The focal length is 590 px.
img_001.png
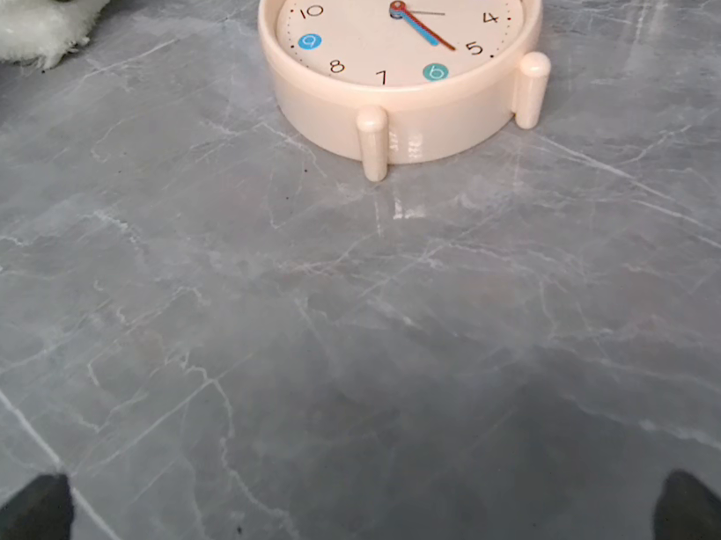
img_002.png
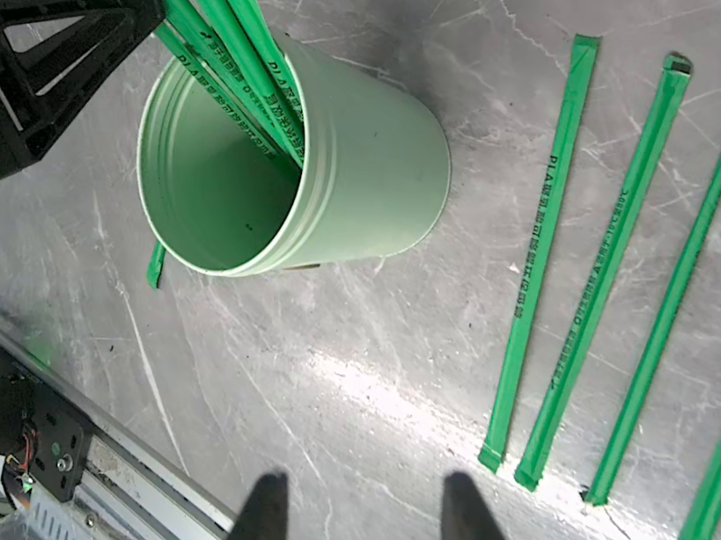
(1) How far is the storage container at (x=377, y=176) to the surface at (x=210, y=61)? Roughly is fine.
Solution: 4 in
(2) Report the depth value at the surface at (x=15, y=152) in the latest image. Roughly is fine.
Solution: 8 in
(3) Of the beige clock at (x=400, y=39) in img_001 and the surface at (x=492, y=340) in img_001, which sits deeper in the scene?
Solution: The beige clock at (x=400, y=39) in img_001
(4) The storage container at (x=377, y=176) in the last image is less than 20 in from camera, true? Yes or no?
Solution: Yes
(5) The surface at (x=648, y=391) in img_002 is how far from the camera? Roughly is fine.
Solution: 13 in
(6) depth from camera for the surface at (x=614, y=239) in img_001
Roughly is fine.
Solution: 9 in
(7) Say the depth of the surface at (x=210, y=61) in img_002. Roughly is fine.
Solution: 10 in
